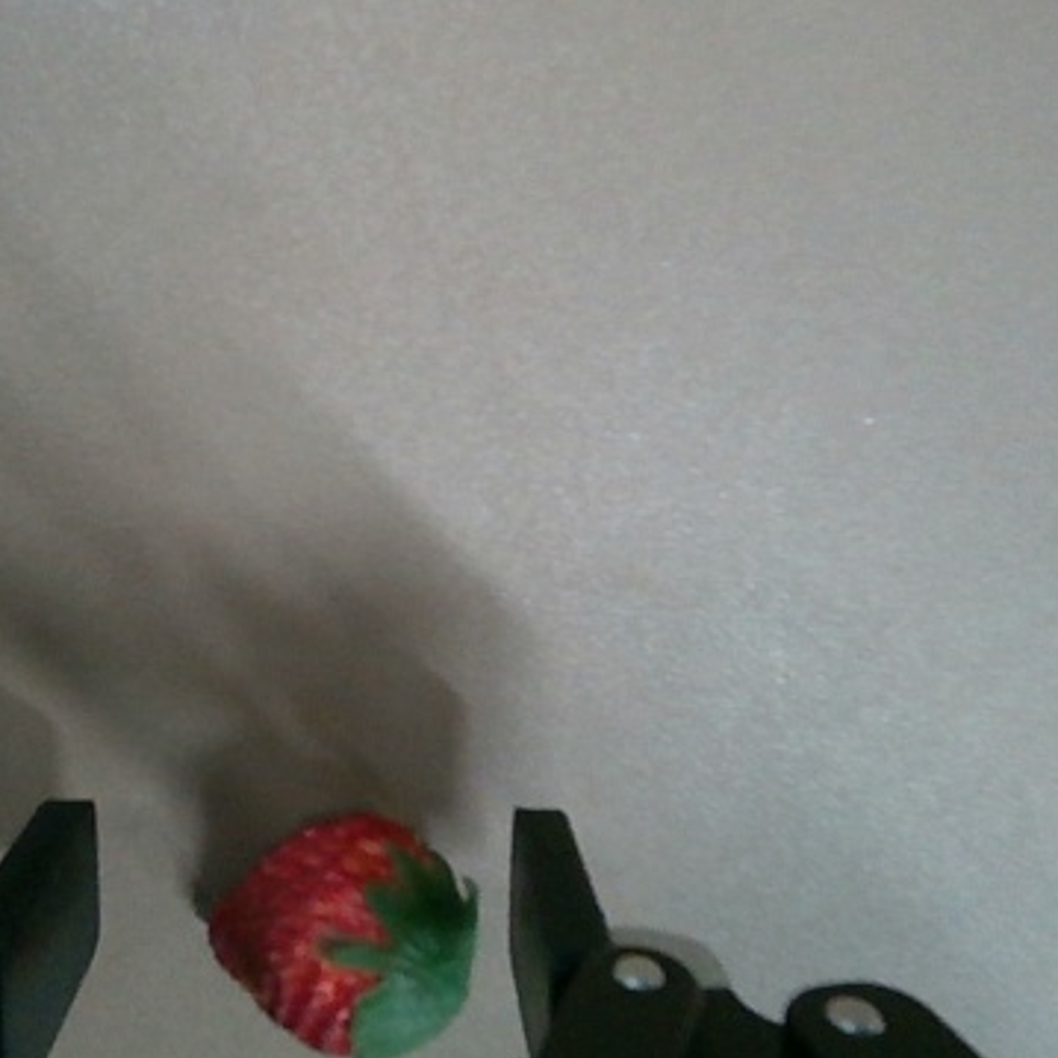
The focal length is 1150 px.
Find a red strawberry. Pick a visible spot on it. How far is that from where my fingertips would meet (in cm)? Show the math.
Where the fingertips would meet: pixel (303, 904), depth ≈ 16.4 cm
Red strawberry: pixel (349, 929), depth ≈ 15.1 cm
Ahead = object depth - fingertip depth = 15.1 - 16.4 = -1.3 cm
Right of the fingertips ≈ 0.7 cm
Down from the fingertips ≈ -0.2 cm
Distance = √(ahead² + right² + down²) = √((-1.3)² + 0.7² + (-0.2)²) = 1.5 cm
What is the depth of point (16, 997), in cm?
12.4
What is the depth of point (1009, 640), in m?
0.170
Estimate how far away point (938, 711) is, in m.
0.171
